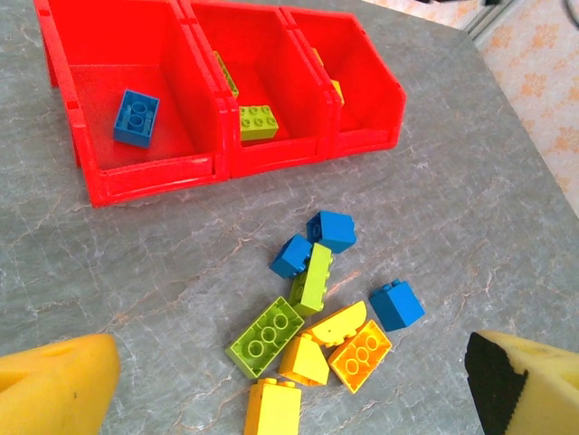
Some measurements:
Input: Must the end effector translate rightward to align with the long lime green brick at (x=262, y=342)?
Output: No
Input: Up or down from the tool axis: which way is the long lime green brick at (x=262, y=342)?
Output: down
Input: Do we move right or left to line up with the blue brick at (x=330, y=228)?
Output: right
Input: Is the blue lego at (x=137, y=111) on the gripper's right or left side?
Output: left
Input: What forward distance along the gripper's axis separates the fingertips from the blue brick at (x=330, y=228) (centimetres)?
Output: 25.0
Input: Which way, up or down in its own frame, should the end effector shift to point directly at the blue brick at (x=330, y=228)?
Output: down
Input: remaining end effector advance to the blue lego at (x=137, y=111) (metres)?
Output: 0.286
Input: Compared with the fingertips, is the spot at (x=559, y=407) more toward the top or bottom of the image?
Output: Bottom
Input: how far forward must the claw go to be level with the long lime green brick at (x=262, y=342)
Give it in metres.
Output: 0.149
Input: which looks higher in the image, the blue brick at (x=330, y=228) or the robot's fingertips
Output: The blue brick at (x=330, y=228)
